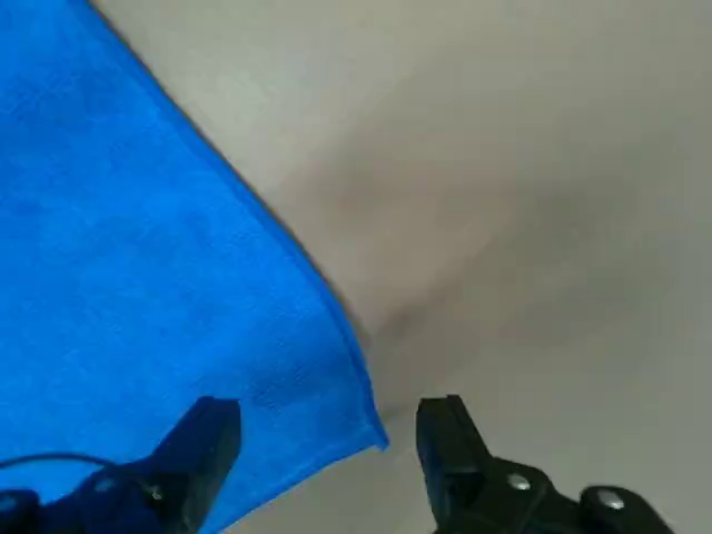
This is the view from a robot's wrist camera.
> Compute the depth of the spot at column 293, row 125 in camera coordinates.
roughly 15.3 centimetres
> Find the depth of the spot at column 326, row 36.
roughly 14.5 centimetres
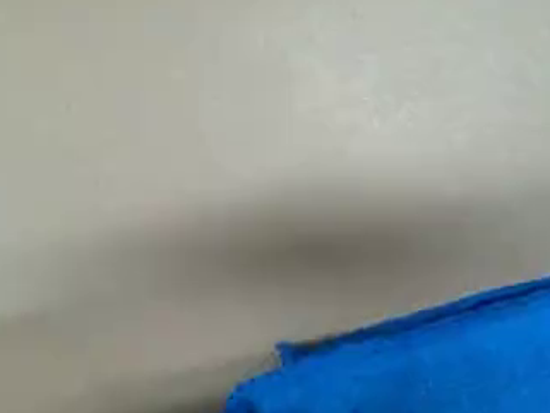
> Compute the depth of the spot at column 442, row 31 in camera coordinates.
roughly 20.4 centimetres
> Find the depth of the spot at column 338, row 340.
roughly 21.2 centimetres
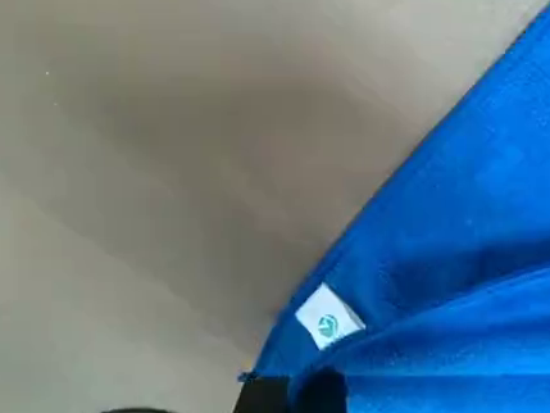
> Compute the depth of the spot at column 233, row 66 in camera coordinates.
roughly 18.6 centimetres
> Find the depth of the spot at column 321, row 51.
roughly 17.8 centimetres
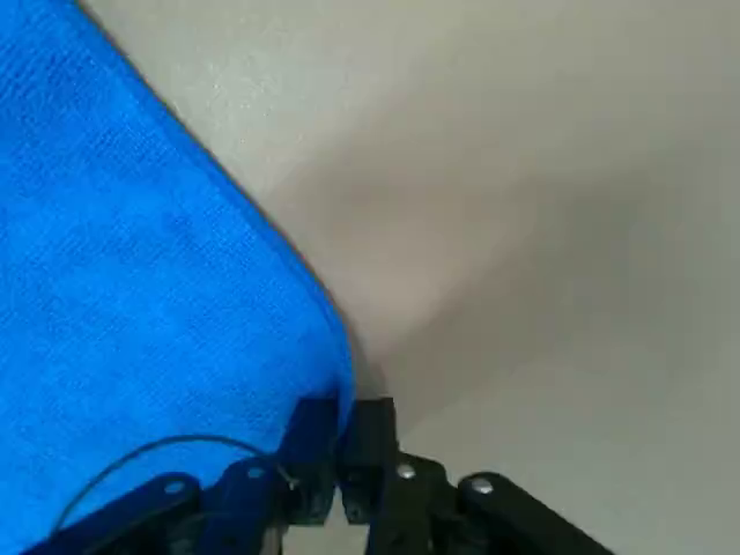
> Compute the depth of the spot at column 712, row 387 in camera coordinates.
roughly 16.9 centimetres
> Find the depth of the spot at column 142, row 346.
roughly 16.4 centimetres
